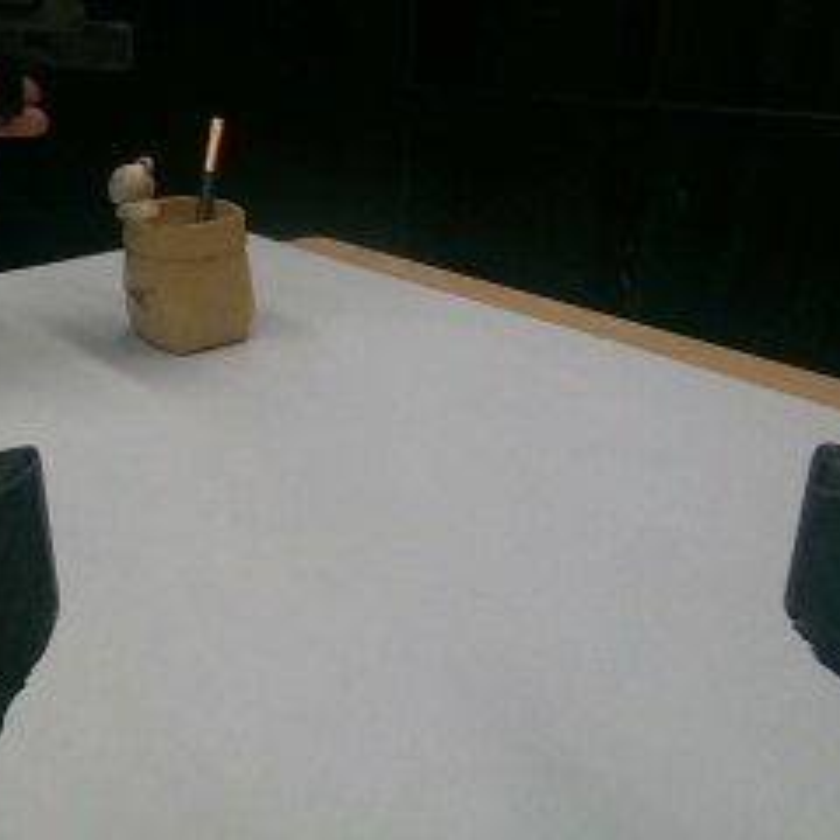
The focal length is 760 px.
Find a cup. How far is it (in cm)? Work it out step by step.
Position in the image: (187, 271)
Endpoints: (126, 278), (248, 270)
Span in the image = √((248 - 126)² + (278 - 270)²) = 122 px
Actual span ≈ 7.1 cm
Distance from the camera = focal length · actual span / span in the image = 760 · 7.1 / 122 = 44.2 cm
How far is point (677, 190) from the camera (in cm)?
151.8
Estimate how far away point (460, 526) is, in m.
0.297
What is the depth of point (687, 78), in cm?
157.8
